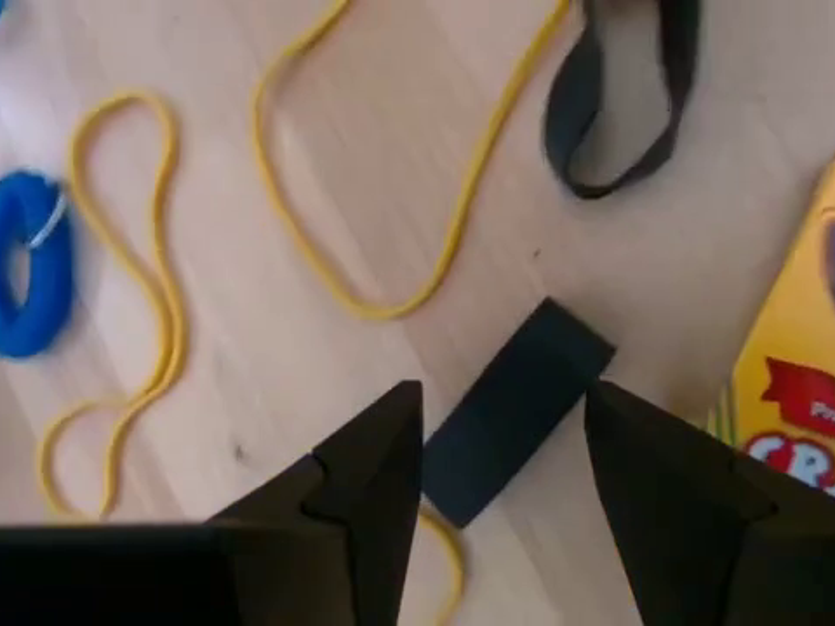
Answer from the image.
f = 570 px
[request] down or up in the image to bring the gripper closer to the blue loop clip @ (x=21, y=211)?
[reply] up
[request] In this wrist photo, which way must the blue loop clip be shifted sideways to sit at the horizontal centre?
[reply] right
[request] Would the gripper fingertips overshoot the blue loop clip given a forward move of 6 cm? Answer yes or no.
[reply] no
